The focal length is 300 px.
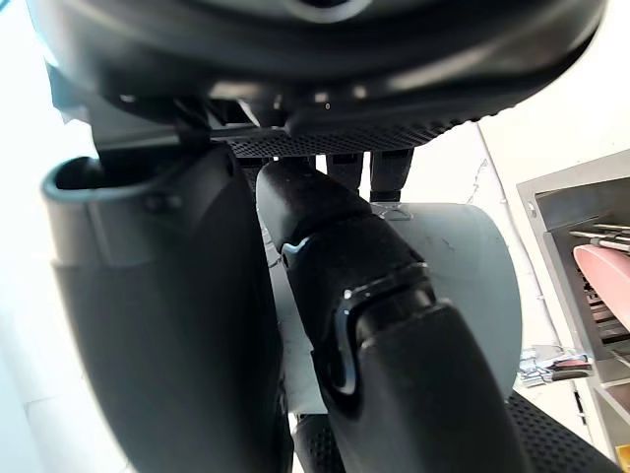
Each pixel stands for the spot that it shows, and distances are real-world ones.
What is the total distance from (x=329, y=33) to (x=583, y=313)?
56.6 cm

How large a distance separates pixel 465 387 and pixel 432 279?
0.04 meters

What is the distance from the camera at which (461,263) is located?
80mm

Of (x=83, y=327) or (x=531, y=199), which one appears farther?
(x=531, y=199)

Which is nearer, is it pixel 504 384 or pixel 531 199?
pixel 504 384

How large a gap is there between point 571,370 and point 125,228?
24.74 inches

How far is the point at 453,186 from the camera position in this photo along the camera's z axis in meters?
0.63

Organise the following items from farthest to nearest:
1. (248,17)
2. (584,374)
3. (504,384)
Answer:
1. (584,374)
2. (504,384)
3. (248,17)

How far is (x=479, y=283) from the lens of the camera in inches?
3.11

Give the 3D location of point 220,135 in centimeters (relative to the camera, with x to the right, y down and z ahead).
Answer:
(-2.2, -2.3, 6.5)

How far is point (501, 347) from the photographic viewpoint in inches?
3.00

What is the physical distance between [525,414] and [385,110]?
73 millimetres

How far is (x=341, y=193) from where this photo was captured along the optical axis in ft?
0.22

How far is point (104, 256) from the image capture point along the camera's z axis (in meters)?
0.04

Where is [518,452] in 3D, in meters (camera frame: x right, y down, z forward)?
(0.031, 0.034, 0.047)

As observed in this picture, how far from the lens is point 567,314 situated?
0.45 m

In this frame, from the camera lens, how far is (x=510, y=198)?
557 millimetres

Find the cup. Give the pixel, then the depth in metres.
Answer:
(464, 266), 0.080 metres
